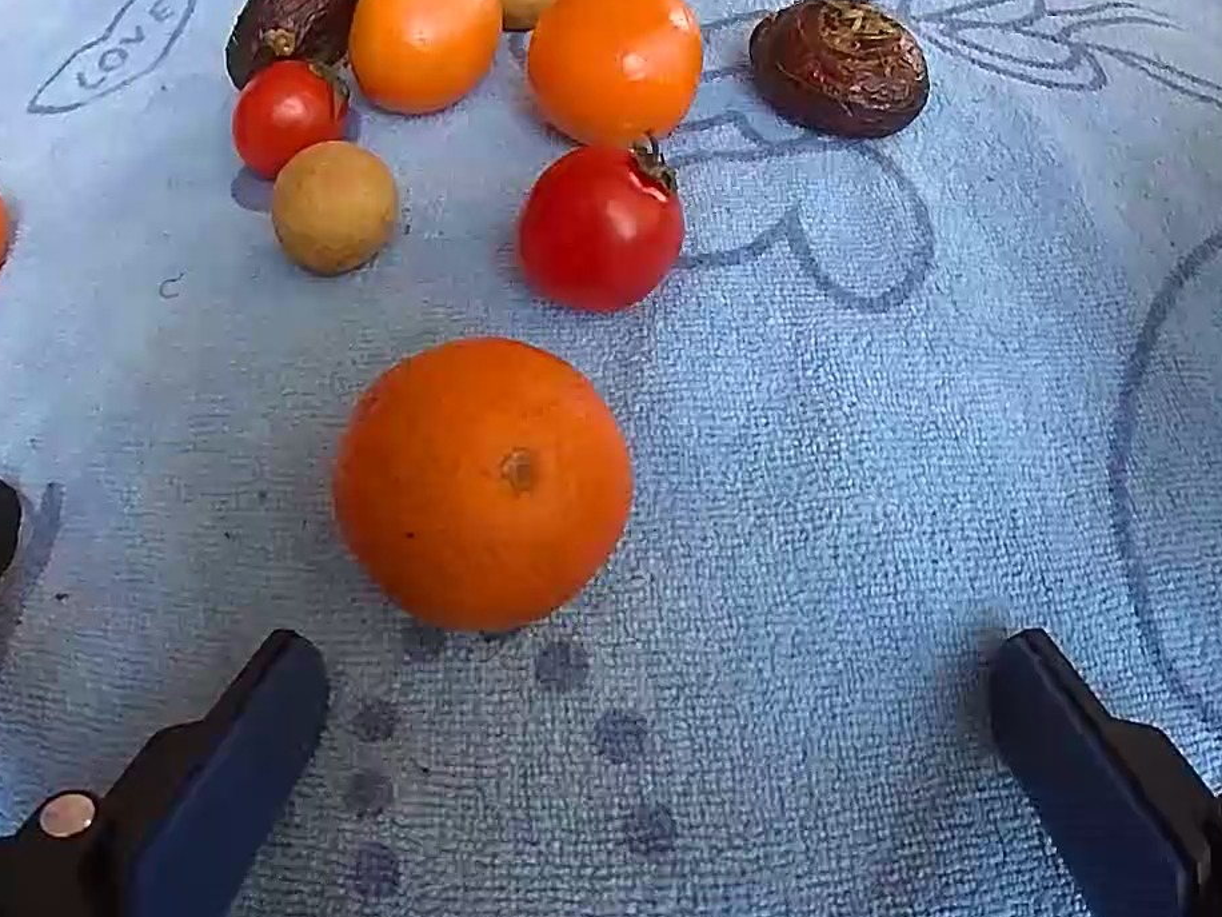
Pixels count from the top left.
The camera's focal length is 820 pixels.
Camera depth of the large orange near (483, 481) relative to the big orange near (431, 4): closer.
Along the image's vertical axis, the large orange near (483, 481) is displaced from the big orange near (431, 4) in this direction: down.
